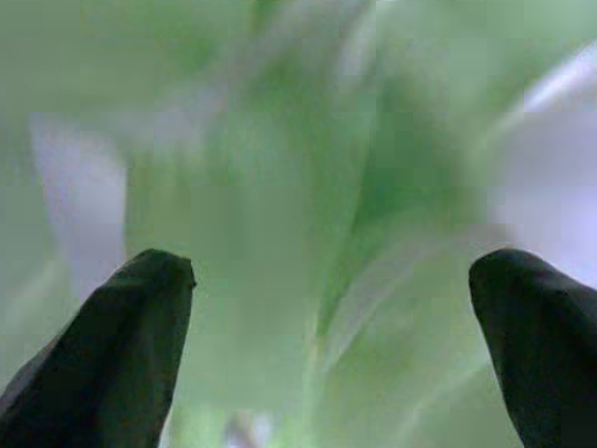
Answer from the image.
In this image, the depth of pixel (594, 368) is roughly 6.2cm.
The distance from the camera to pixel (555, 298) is 7.2cm.
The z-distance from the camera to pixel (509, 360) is 8.5cm.
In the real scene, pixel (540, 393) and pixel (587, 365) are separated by 1.6cm, point to point.
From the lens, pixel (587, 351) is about 6.3cm away.
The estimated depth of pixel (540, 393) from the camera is 7.6cm.
